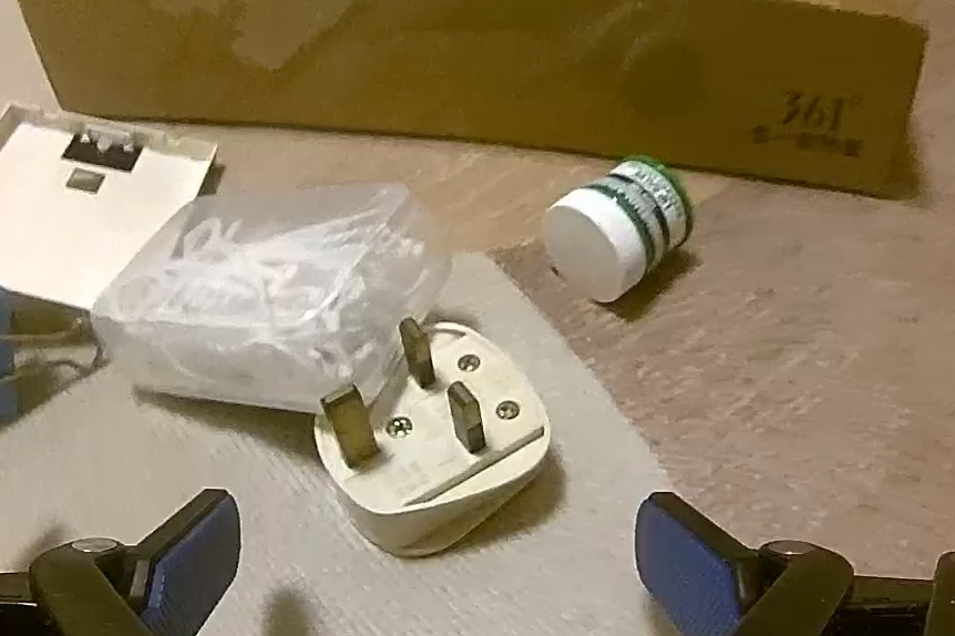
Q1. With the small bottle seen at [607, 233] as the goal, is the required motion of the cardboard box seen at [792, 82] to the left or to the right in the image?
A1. left

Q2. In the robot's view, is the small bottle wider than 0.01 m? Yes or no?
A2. yes

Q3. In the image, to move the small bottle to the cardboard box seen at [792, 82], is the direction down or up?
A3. up

